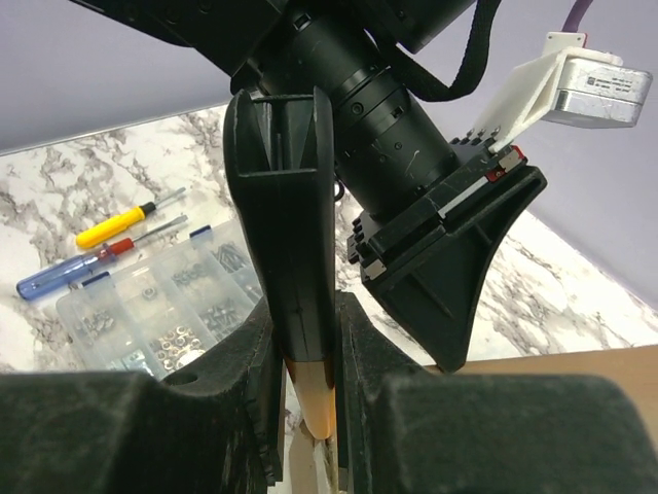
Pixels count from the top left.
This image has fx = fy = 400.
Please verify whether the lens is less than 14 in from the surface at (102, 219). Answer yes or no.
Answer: no
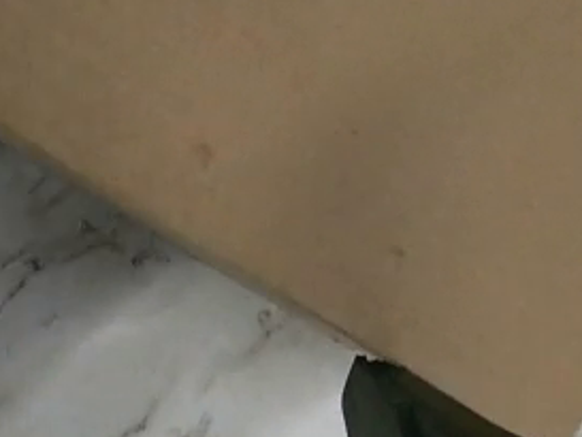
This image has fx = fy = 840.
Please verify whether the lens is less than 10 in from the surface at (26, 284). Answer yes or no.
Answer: yes
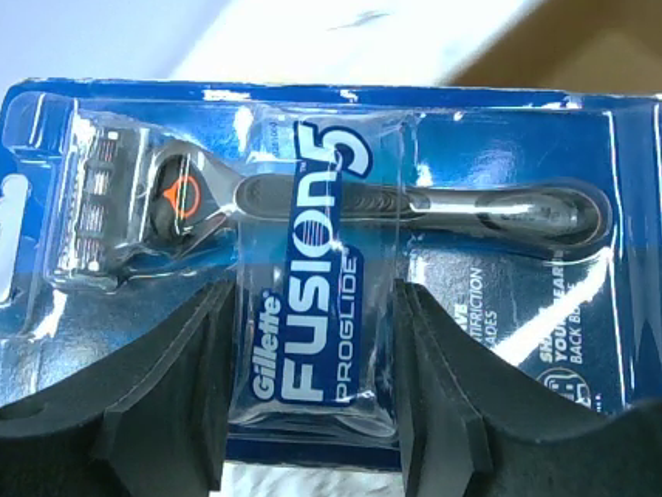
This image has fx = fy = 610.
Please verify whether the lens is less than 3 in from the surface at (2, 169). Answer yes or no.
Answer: no
